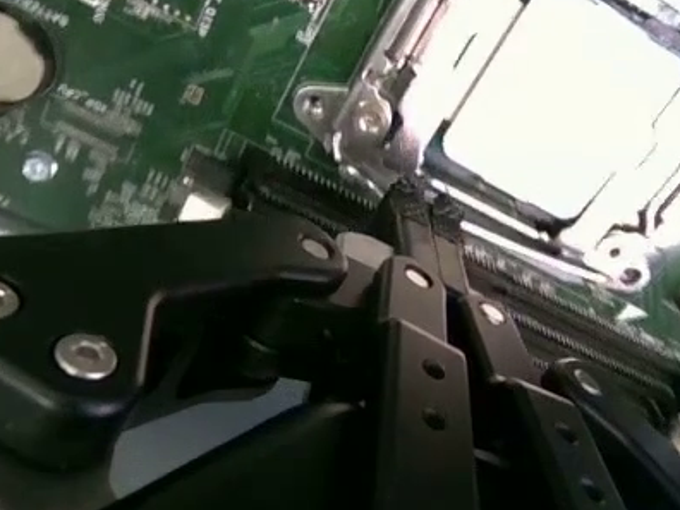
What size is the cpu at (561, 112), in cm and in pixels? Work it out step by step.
Actual size ≈ 4.4 cm
Endpoints: (508, 193), (624, 19)
Size in the image = √((624 − 508)² + (193 − 19)²) = 209 px
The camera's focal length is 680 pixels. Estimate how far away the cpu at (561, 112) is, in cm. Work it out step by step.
Distance from the camera = focal length × actual size ÷ size in the image = 680 × 4.4 ÷ 209 = 14.3 cm
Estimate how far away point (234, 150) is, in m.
0.164
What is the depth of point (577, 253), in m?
0.173
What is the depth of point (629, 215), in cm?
16.7
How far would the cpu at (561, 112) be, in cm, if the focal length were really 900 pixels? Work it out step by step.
Distance from the camera = focal length × actual size ÷ size in the image = 900 × 4.4 ÷ 209 = 18.9 cm
